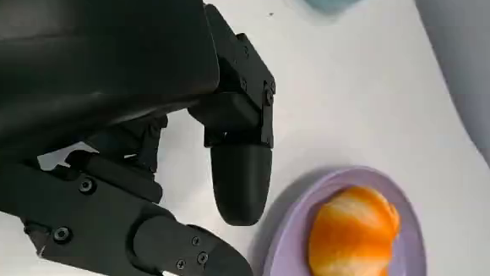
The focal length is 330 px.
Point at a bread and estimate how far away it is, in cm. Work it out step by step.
Location: (356, 228)
Edge pixels: (309, 244), (390, 259)
Size in pixels = √((390 - 309)² + (259 - 244)²) = 82 px
True size ≈ 6.0 cm
Depth = focal length × true size / size in pixels = 330 × 6.0 / 82 = 24.1 cm
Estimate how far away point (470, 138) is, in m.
0.461
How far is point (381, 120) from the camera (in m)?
0.336
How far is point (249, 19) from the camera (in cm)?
24.7
